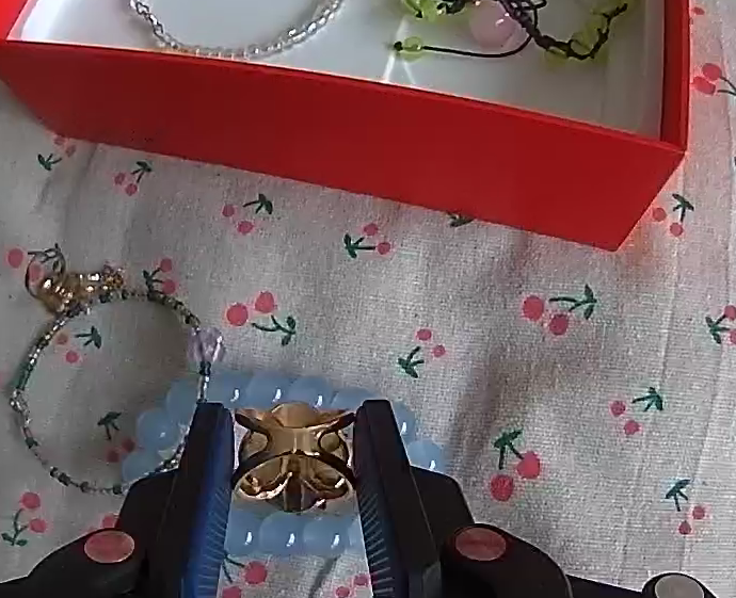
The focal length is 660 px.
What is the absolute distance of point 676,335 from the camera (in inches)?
6.11

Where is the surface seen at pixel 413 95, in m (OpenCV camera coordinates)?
(0.009, -0.038, 0.118)

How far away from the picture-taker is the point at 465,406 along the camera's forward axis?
162mm

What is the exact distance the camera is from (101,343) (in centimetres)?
17.3

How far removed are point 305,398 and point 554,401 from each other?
61mm

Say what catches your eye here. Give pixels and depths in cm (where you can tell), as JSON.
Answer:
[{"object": "blue bead bracelet", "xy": [177, 415]}, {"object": "gold clip", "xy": [292, 458], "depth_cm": 14.3}, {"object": "red box", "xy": [347, 144], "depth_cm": 14.7}, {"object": "thin beaded bracelet", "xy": [98, 380]}, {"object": "pink stone", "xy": [495, 26], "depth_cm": 14.1}]

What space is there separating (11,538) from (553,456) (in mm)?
148

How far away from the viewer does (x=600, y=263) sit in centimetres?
16.3

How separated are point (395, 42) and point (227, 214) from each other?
6.6 cm

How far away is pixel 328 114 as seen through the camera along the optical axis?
135mm

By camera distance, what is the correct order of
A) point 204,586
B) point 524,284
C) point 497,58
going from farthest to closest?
point 524,284
point 497,58
point 204,586

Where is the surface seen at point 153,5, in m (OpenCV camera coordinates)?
(-0.057, -0.079, 0.158)

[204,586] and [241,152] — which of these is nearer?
[204,586]

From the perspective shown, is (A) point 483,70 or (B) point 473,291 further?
(B) point 473,291

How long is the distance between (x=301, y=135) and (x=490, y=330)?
0.222ft

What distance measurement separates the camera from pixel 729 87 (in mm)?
170

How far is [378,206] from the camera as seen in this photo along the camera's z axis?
17.3 cm

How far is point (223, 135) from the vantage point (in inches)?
6.25
